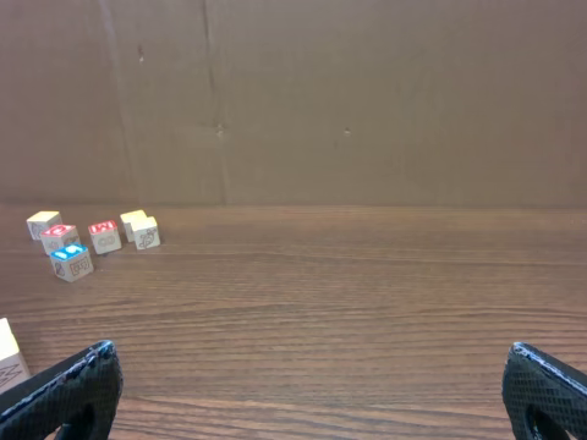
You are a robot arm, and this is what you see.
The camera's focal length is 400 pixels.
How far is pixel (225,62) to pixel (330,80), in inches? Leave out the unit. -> 5.8
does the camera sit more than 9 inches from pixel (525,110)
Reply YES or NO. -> YES.
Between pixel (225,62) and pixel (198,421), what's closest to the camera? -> pixel (198,421)
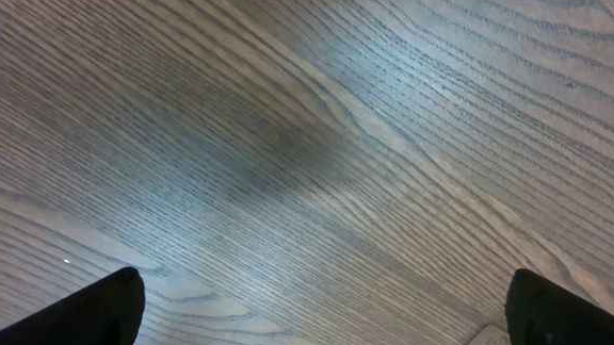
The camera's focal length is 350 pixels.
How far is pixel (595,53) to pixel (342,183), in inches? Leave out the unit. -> 6.6
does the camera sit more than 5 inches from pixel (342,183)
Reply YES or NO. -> YES.
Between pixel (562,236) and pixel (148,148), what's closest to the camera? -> pixel (148,148)
